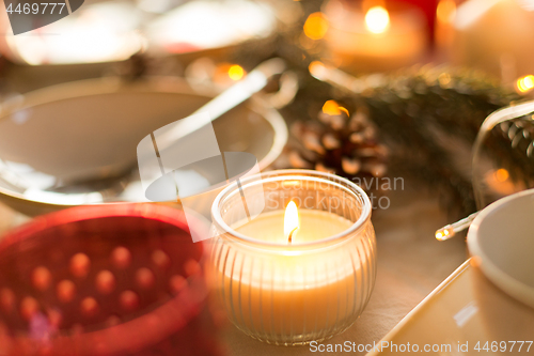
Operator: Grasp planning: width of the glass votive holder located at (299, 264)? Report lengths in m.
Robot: 0.083 m
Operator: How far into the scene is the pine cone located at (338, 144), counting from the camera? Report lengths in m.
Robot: 0.399 m
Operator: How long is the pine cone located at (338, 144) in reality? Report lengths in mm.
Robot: 63 mm
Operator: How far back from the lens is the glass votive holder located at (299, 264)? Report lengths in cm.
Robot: 28.8 cm
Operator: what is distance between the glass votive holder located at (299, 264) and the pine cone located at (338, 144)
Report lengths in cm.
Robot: 13.1 cm
